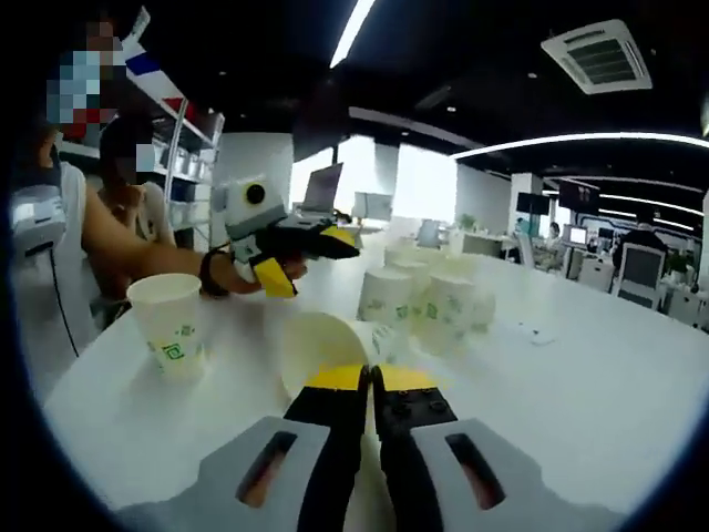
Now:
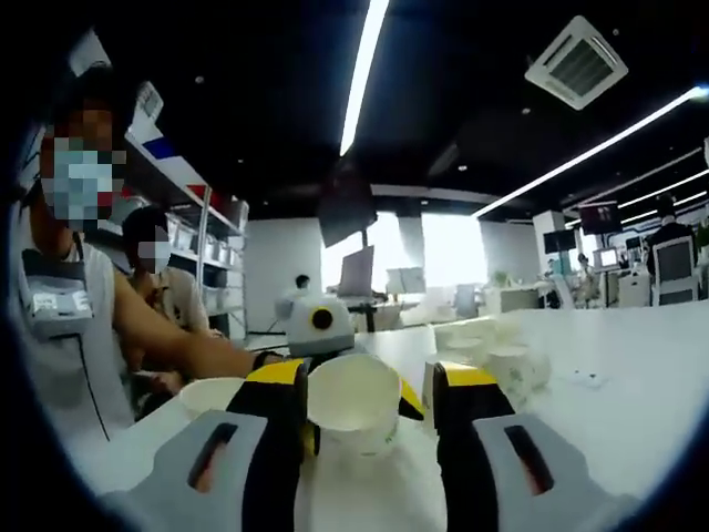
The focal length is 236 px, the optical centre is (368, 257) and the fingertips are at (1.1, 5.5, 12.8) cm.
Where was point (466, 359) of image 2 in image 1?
[406, 277]
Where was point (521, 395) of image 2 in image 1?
[458, 327]
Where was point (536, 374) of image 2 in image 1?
[477, 312]
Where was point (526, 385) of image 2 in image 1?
[465, 319]
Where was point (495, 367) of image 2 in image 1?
[434, 292]
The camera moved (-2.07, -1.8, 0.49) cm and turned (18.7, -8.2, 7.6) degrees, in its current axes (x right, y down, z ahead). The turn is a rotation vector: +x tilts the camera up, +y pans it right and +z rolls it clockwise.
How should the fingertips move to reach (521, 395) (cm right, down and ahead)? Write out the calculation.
Match in image 1: (458, 327)
Lens distortion: too large to triangulate
Estimated depth ~ 17.5 cm
Right of the camera ~ 16.0 cm
Down from the camera ~ 14.4 cm
Offset = (right, down, depth) - fingertips = (16.0, 14.4, 17.5) - (1.1, 5.5, 12.8) = (14.9, 8.9, 4.7) cm
Between the fingers? no
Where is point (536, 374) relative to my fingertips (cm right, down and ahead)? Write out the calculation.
Match in image 1: (477, 312)
Lens distortion: too large to triangulate
Estimated depth ~ 21.1 cm
Right of the camera ~ 21.1 cm
Down from the camera ~ 14.7 cm
Offset = (right, down, depth) - fingertips = (21.1, 14.7, 21.1) - (1.1, 5.5, 12.8) = (20.0, 9.2, 8.3) cm
Between the fingers? no
